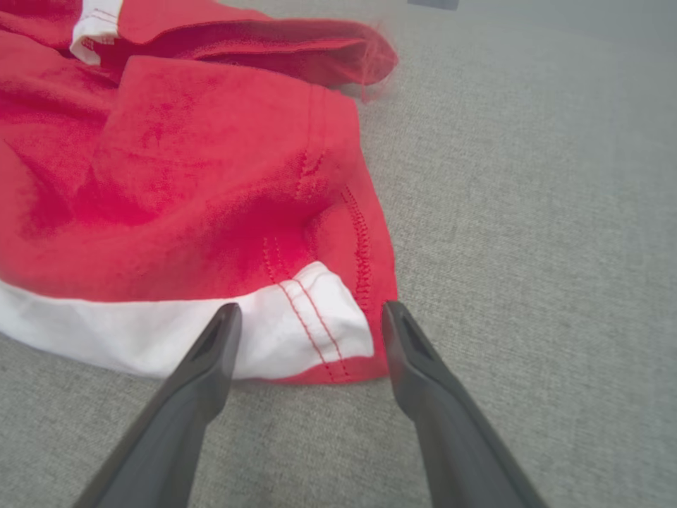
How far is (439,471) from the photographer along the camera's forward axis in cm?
6.4

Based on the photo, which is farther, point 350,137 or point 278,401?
point 350,137

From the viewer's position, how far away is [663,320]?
4.77 inches

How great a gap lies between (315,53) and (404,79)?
0.06m

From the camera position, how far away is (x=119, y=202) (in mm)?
115

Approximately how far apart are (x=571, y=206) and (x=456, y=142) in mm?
54

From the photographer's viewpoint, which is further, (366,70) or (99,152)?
(366,70)

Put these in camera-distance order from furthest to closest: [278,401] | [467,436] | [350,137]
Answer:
1. [350,137]
2. [278,401]
3. [467,436]

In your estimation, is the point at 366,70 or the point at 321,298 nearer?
the point at 321,298

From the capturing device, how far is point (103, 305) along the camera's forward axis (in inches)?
3.78

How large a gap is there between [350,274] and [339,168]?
35 millimetres

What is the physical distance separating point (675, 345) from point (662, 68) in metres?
0.19

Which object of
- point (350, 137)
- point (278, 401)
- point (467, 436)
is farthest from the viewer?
point (350, 137)

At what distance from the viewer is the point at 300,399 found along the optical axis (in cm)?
10.0

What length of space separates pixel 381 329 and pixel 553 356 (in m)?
0.06

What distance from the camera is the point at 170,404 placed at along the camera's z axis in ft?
0.21

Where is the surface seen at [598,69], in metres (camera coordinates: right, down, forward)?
(0.148, -0.106, 0.215)

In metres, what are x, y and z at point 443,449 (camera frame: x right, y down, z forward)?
(0.020, 0.037, 0.064)

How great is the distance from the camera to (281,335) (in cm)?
9.7

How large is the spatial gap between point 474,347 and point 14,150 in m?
0.18

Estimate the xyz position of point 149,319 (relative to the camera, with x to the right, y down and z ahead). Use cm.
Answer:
(-5.7, 2.0, 9.9)

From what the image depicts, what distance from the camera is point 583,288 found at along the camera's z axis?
126 millimetres

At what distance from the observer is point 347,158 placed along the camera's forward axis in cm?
11.8
